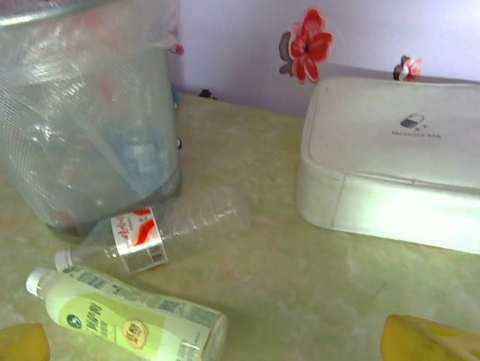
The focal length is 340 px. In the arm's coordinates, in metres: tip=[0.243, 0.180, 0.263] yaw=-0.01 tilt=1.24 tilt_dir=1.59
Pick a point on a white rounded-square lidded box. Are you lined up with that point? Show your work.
White rounded-square lidded box: pixel (398, 162)
Where the gripper would land if lowered vertically: below the picture
Gap right in the picture: about 0.197 m
Gap up in the picture: about 0.257 m
Picture right, in the arm's axes = (cos(yaw), sin(yaw)) = (cos(-0.01), sin(-0.01)) = (1.000, -0.010)
Picture up, in the arm's axes = (-sin(yaw), cos(yaw)) = (0.010, 1.000)
Move = gap right * picture right + gap up * picture up = 0.197 * (1.000, -0.010) + 0.257 * (0.010, 1.000) = (0.200, 0.255) m
Goal = tip + move = (0.243, 0.180) + (0.200, 0.255) = (0.443, 0.435) m
Length of the move = sqrt(0.200^2 + 0.255^2) = 0.324 m
Lined up (within 0.02 m)? 0.324 >= 0.02, so no
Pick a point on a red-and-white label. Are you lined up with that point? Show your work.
Red-and-white label: pixel (137, 232)
Where the gripper would land if lowered vertically: below the picture
Gap right in the picture: about -0.096 m
Gap up in the picture: about 0.206 m
Picture right, in the arm's axes = (cos(yaw), sin(yaw)) = (cos(-0.01), sin(-0.01)) = (1.000, -0.010)
Picture up, in the arm's axes = (-sin(yaw), cos(yaw)) = (0.010, 1.000)
Move = gap right * picture right + gap up * picture up = -0.096 * (1.000, -0.010) + 0.206 * (0.010, 1.000) = (-0.094, 0.207) m
Goal = tip + move = (0.243, 0.180) + (-0.094, 0.207) = (0.149, 0.387) m
Length of the move = sqrt((-0.094)^2 + 0.207^2) = 0.227 m
Lined up (within 0.02 m)? 0.227 >= 0.02, so no
